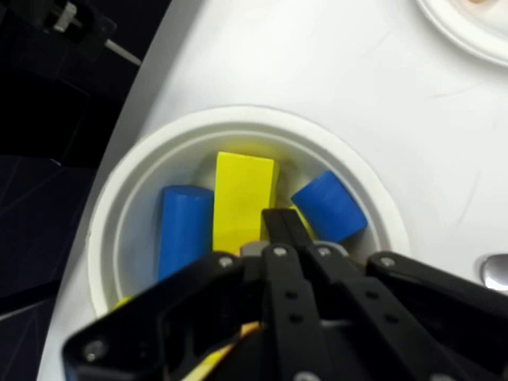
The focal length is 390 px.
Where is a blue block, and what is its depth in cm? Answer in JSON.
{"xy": [331, 206], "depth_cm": 18.0}
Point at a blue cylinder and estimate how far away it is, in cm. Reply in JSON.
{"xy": [186, 227], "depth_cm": 20.0}
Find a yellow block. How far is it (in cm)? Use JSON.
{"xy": [242, 196], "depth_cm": 19.1}
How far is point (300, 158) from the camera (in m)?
0.19
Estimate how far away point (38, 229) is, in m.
1.15
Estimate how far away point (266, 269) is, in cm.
11.6
